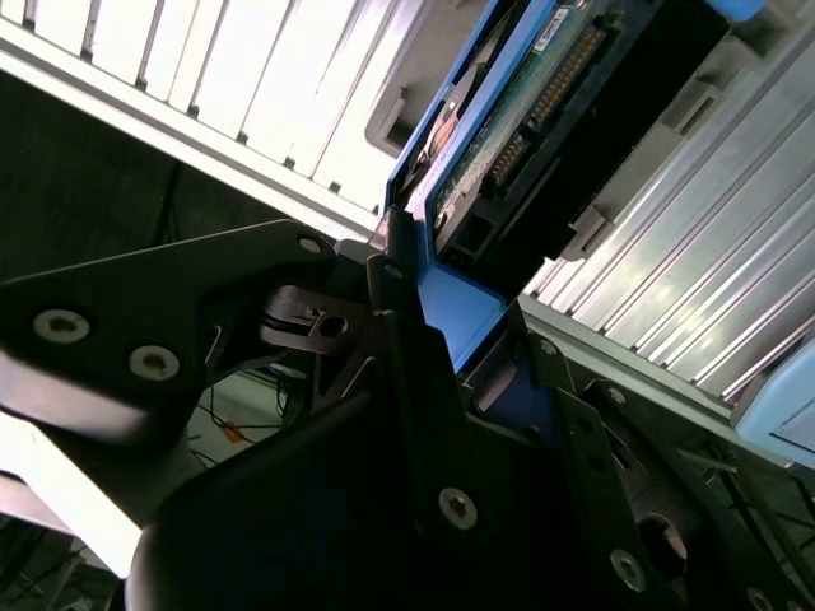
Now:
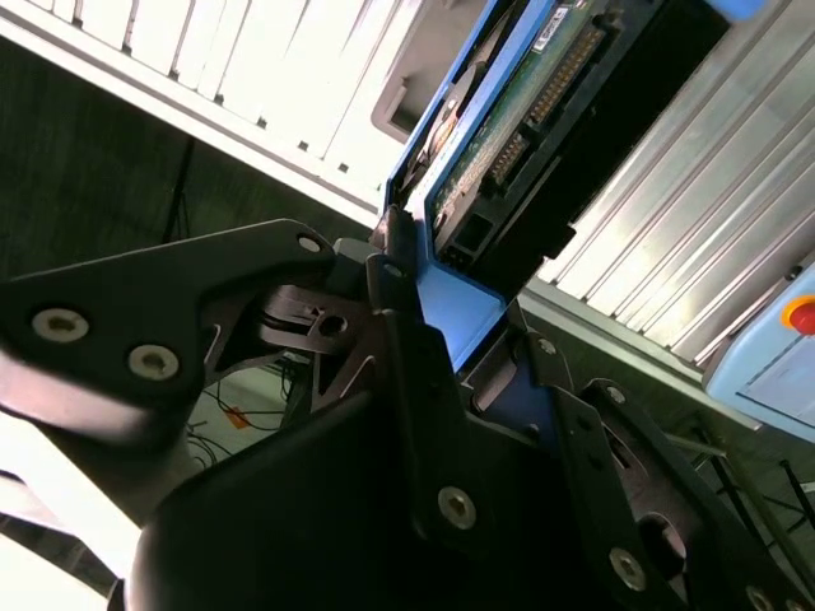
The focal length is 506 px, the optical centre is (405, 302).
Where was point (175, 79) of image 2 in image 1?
[142, 89]
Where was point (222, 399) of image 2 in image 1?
[215, 413]
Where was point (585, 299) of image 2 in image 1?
[603, 331]
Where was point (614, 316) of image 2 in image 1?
[634, 348]
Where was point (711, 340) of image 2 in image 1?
[741, 374]
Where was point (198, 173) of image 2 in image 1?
[186, 181]
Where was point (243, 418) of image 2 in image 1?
[238, 432]
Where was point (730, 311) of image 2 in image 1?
[763, 343]
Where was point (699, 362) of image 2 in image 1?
[727, 397]
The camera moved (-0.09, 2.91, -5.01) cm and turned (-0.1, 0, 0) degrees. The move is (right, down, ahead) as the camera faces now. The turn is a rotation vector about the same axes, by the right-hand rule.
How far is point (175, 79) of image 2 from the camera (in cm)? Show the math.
Match in image 1: (142, 89)
Lens distortion: small
With the camera's turn undone = (142, 89) rotated by (0.1, 0, 0) degrees = (142, 88)
Parallax in x = 142 - 175 = -33 px
Pixels from centre = 142 - 405 = -263 px
Depth = (focal length * move right - pixels from centre * move ahead) / parallax = (506 * (-0.09) - (-263) * (-5.01)) / (-33) = (-45.54 - 1317.63) / (-33) = -1363.17 / (-33) = 41.3 cm
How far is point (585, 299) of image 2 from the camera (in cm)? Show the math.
Match in image 1: (603, 331)
Lens distortion: small
With the camera's turn undone = (603, 331) rotated by (0.1, 0, 0) degrees = (603, 330)
Parallax in y = 330 - 299 = 31 px
Pixels from centre = 330 - 302 = 28 px
Depth = (focal length * move down - pixels from centre * move ahead) / parallax = (506 * 2.91 - 28 * (-5.01)) / 31 = (1472.46 - (-140.28)) / 31 = 1612.74 / 31 = 52.0 cm
